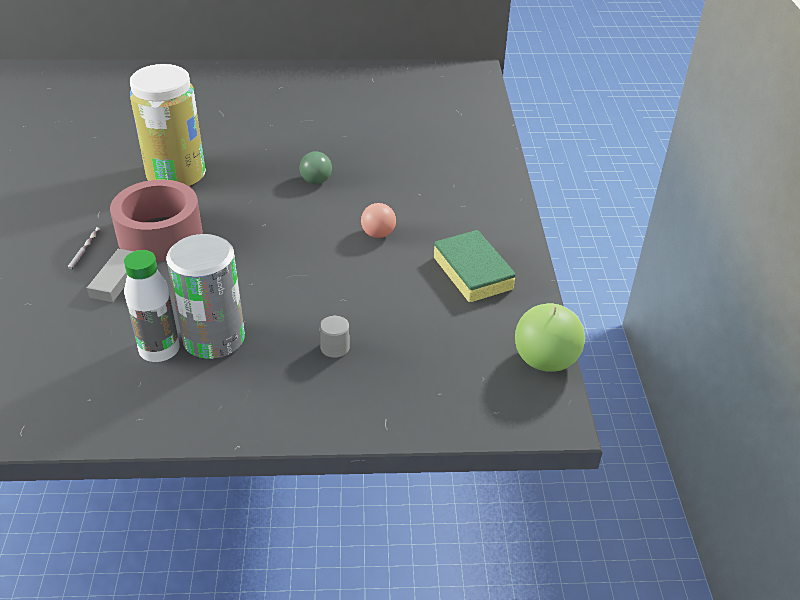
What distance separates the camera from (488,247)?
3.468ft

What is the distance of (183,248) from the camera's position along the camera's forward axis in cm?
88.9

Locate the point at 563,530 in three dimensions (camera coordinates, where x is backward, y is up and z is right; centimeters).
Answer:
(-152.8, -39.5, 28.0)

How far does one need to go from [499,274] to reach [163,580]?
2.658 feet

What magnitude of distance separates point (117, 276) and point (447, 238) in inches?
15.16

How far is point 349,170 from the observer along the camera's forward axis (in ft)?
3.994

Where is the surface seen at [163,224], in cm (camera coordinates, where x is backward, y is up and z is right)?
(-103.9, 8.8, -27.5)

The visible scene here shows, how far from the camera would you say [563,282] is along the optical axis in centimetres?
201.8

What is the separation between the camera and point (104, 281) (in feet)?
3.312

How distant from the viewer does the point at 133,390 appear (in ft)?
2.984

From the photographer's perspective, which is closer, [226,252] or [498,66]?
[226,252]

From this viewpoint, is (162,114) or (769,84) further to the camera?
(769,84)

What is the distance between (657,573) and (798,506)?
14.91 inches

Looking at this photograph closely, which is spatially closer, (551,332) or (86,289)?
(551,332)

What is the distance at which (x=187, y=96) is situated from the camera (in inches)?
43.48

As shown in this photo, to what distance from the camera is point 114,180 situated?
46.78 inches

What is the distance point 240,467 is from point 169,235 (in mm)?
324
